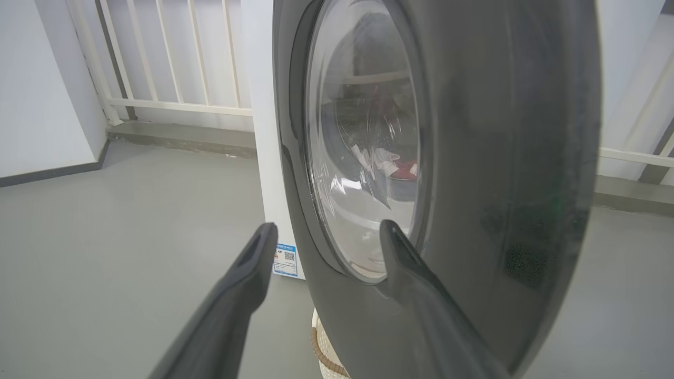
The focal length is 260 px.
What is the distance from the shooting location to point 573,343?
594 mm

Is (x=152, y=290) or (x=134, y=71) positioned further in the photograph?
(x=134, y=71)

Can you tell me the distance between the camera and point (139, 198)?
3.625 feet

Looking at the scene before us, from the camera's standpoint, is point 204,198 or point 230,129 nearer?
point 204,198

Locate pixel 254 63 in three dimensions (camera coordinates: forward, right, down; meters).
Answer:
(0.428, -0.141, -0.238)

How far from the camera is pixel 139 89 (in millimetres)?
1486

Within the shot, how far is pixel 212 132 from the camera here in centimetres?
155.3

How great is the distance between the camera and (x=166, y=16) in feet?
3.952

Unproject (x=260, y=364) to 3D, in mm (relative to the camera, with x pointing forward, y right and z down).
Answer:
(544, -166, 346)

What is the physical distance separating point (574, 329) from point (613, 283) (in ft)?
0.982

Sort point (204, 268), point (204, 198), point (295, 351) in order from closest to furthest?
1. point (295, 351)
2. point (204, 268)
3. point (204, 198)

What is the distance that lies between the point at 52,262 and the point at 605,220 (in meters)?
2.104

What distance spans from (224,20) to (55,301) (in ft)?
4.143

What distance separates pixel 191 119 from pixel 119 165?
0.485m

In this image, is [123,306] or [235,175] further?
[235,175]

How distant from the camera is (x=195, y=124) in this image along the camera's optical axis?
1.598 metres

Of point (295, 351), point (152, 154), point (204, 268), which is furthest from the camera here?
point (152, 154)

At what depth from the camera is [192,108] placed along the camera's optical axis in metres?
1.467

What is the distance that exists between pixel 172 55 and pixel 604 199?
2296 mm

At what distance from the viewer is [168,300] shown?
66.5 centimetres

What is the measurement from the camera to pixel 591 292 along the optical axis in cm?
73.0

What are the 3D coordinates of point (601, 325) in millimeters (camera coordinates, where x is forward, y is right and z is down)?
(638, 695, 319)

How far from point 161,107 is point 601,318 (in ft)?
7.166
